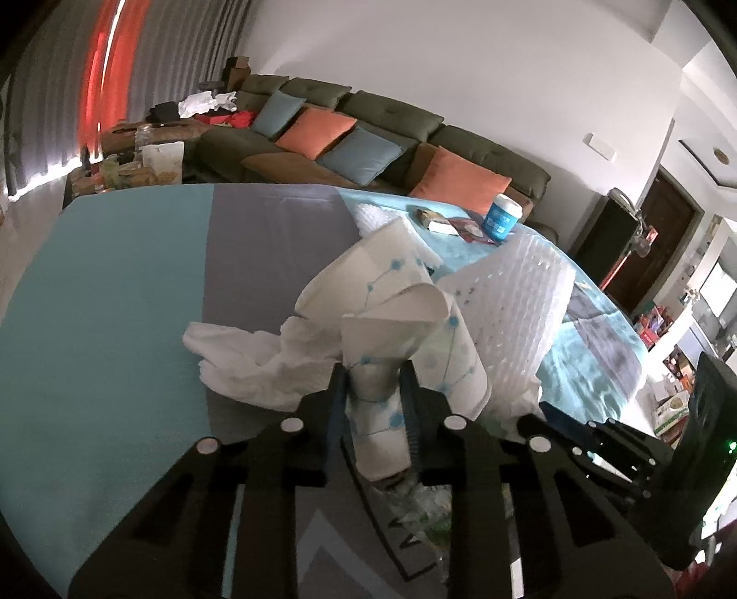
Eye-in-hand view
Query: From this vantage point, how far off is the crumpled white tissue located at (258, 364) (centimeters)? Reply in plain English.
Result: From where the picture was taken, the crumpled white tissue located at (258, 364) is about 13.0 centimeters away.
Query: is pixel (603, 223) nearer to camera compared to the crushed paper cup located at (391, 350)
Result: no
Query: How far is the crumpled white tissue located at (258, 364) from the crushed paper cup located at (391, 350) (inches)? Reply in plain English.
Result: The distance from the crumpled white tissue located at (258, 364) to the crushed paper cup located at (391, 350) is 2.8 inches.
